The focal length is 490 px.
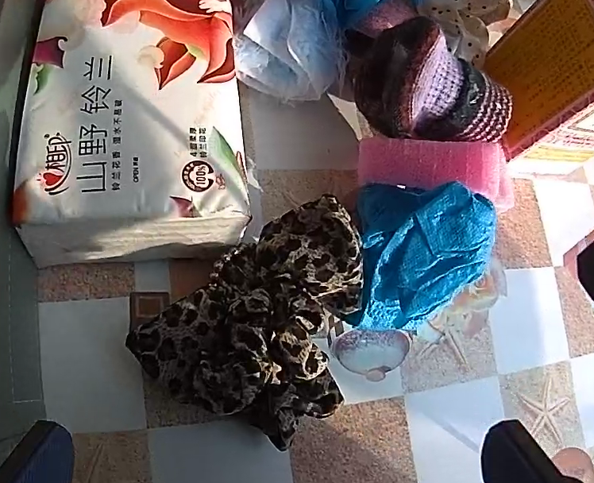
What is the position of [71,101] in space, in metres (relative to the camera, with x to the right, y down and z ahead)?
(-0.096, -0.062, 0.190)

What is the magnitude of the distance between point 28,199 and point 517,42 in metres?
0.297

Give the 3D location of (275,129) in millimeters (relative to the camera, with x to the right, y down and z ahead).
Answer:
(-13, -69, 295)

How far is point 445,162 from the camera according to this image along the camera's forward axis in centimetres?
24.3

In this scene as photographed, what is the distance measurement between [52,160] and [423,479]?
0.837 ft

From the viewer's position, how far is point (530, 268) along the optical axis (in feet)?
1.110

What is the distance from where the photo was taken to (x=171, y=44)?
21.1 centimetres

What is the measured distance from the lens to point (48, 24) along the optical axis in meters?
0.200

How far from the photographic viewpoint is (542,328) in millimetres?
325

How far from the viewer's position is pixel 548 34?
25.6 centimetres

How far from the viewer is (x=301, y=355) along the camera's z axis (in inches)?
8.13

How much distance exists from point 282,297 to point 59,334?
118mm

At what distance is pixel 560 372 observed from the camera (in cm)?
31.6

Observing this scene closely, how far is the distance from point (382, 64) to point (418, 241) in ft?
0.334

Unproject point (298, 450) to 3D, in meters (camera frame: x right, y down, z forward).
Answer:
(0.001, 0.110, 0.242)

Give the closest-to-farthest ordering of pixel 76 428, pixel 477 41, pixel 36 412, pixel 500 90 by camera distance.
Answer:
pixel 36 412 < pixel 76 428 < pixel 500 90 < pixel 477 41

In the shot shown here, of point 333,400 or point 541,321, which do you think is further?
point 541,321

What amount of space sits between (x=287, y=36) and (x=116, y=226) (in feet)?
0.499

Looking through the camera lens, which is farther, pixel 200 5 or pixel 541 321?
pixel 541 321

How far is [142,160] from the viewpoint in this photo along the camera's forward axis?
191 millimetres

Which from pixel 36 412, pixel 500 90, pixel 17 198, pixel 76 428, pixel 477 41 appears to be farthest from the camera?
pixel 477 41

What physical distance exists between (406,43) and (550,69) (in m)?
0.099

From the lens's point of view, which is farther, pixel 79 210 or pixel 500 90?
pixel 500 90
